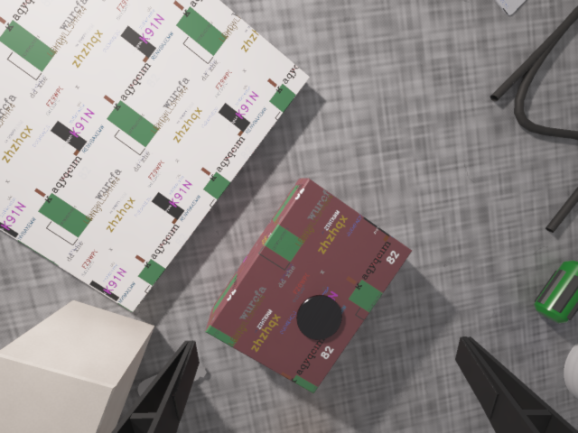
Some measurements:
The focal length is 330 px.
The jaws are nearer to one of the box @ (70, 372) and the coin @ (319, 317), namely the coin.
To bring the jaws onto the book @ (127, 128) vertically in the wrist view, the gripper should travel 7cm up.
The Euclidean distance from the gripper fingertips to the box @ (302, 271) is 6cm.
Taken left-right from the claw, the spot at (575, 415) is located 20cm to the right.
To reach the book @ (127, 128), the hand has to go left.
The arm's lateral step to align the jaws with the spot at (567, 115) is 17cm to the right.
